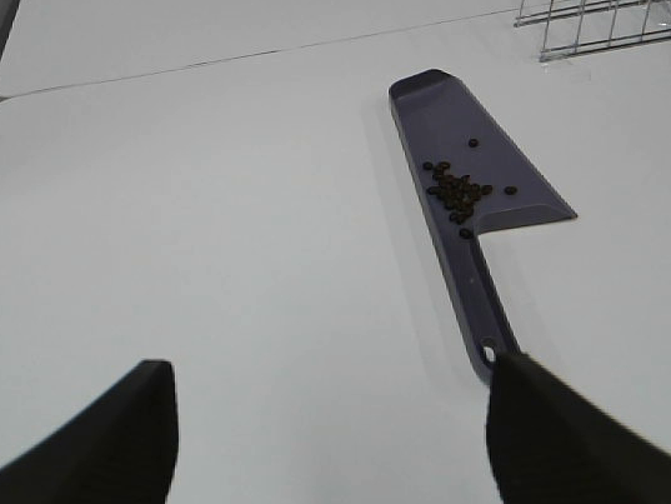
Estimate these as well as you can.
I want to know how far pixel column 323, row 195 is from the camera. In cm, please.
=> ~51.7 cm
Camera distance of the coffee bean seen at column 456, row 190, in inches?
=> ~19.9 in
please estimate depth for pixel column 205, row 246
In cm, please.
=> ~48.9 cm
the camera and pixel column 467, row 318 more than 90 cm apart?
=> No
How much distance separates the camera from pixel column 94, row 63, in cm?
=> ~68.0 cm
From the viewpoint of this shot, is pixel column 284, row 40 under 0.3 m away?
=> No
